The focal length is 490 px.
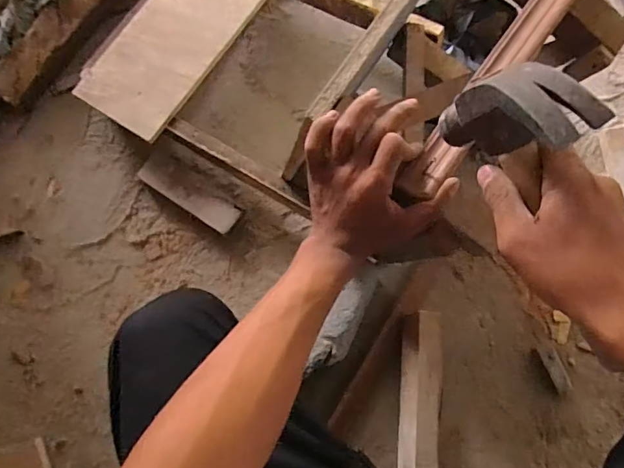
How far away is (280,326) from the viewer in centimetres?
36.6

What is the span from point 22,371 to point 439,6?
2.654 ft

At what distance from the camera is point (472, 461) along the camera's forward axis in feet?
2.12

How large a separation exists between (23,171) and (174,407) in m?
0.60

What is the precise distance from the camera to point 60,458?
65.9 centimetres

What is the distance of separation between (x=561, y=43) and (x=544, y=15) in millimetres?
85

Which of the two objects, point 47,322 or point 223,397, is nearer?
point 223,397

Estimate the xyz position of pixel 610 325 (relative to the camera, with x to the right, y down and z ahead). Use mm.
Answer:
(160, 49, 252)

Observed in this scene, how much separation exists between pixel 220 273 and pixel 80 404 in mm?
261

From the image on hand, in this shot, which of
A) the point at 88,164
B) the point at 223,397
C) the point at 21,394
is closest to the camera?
the point at 223,397

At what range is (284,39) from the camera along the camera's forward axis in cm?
83.7

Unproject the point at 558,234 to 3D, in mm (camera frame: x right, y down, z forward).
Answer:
(140, 1, 270)

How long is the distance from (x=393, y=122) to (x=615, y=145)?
0.49 m

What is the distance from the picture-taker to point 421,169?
421 mm

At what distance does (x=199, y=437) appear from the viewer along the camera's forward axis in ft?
0.96

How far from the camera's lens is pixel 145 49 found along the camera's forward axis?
0.76 meters

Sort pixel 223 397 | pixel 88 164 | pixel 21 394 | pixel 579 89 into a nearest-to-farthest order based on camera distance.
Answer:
pixel 579 89 < pixel 223 397 < pixel 21 394 < pixel 88 164

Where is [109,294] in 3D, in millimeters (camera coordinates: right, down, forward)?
(-292, 90, 731)

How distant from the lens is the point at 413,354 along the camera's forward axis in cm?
63.9

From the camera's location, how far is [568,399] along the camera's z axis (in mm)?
658

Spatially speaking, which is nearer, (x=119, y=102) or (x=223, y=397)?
(x=223, y=397)

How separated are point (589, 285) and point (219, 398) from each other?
231 millimetres

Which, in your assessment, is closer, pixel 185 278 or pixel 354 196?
pixel 354 196
